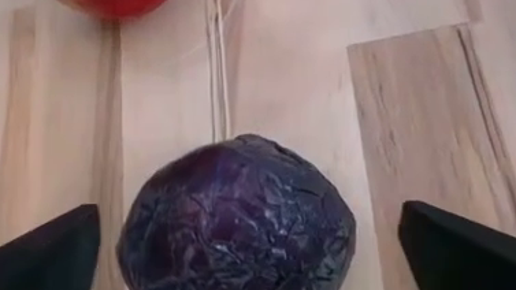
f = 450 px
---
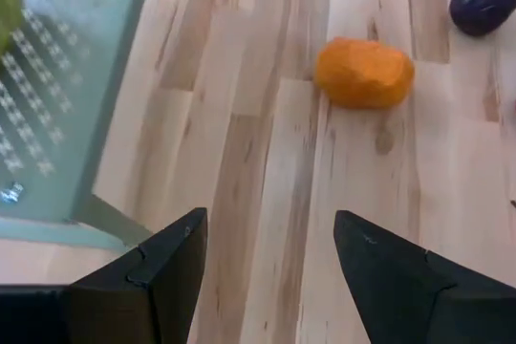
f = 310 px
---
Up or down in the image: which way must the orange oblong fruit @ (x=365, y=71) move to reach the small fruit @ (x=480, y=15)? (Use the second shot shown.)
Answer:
up
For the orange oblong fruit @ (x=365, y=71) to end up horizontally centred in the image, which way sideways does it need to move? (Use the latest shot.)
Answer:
left
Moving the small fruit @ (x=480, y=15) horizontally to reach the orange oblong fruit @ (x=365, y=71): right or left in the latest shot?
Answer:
left
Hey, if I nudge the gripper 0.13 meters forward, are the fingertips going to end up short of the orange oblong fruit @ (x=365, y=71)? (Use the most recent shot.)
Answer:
yes
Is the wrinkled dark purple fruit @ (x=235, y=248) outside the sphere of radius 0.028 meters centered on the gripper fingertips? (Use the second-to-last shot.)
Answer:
no
